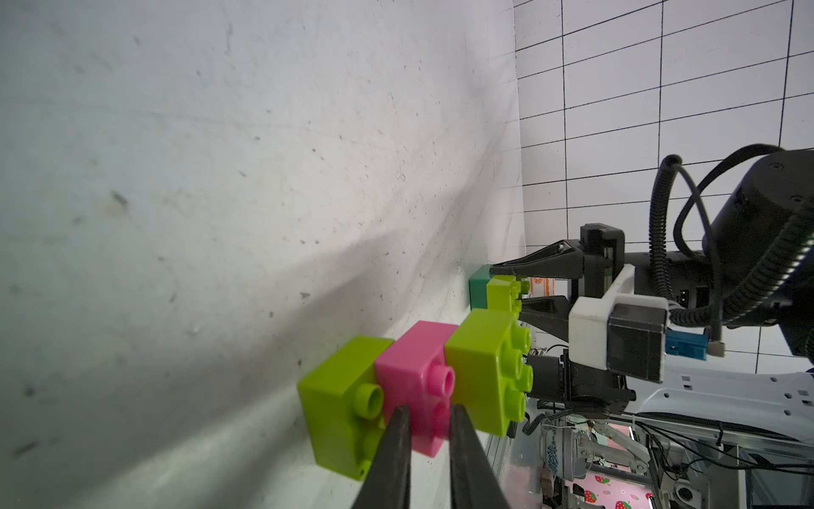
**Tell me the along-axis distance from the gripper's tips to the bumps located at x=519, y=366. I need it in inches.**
0.5

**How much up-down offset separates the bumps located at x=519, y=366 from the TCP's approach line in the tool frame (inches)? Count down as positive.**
-0.3

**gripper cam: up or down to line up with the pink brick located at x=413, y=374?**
up

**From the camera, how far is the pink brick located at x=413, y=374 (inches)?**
3.5

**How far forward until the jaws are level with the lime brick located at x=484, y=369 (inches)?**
0.3

